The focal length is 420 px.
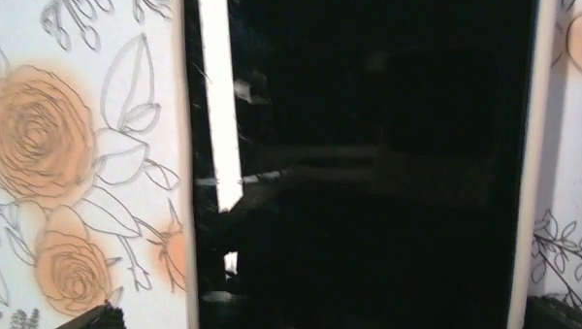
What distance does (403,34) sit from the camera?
8.1cm

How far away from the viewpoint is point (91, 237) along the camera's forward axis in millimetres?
122

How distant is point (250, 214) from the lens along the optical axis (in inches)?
3.82

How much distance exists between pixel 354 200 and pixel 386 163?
1.1 centimetres

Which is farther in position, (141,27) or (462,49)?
(141,27)

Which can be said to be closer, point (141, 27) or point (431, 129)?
point (431, 129)

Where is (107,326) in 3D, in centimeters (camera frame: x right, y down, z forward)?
(-3.9, 3.5, 9.0)

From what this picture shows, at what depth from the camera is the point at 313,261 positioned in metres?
0.095

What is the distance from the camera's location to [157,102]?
0.359 ft

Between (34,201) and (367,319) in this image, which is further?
(34,201)

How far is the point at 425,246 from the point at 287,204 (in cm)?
3.2

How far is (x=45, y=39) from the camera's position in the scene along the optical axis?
116 millimetres

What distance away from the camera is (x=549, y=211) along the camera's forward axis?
0.284 ft

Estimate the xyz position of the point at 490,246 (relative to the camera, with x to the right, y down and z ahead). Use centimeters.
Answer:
(4.2, 1.7, 8.3)

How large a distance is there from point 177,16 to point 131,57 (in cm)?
2.0

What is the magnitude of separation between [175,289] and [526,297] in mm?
90

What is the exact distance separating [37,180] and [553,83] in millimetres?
136

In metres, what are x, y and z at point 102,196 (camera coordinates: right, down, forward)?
(-0.052, 0.009, 0.119)

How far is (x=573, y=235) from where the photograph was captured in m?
0.086

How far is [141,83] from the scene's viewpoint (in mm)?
110

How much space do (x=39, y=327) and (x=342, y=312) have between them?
3.90 inches
